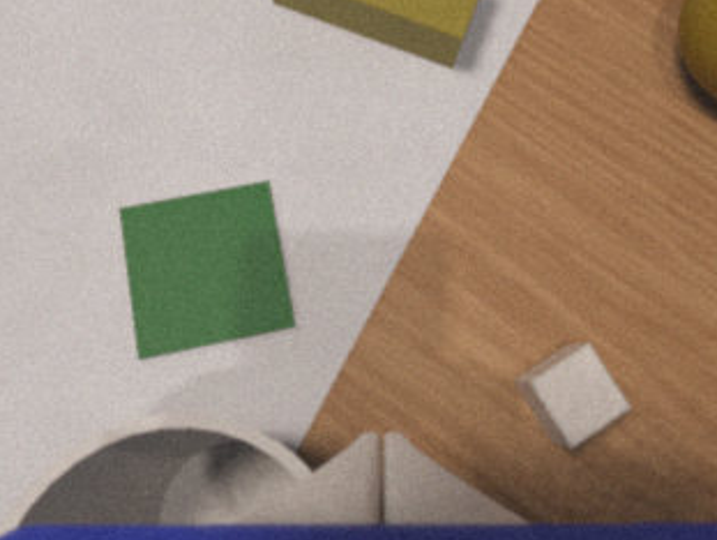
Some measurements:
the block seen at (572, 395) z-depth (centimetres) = 22.5
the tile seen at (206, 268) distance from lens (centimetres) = 24.9
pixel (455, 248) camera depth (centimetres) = 25.5
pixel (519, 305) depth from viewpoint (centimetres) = 25.3
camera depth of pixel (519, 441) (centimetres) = 24.6
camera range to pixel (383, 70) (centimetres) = 26.4
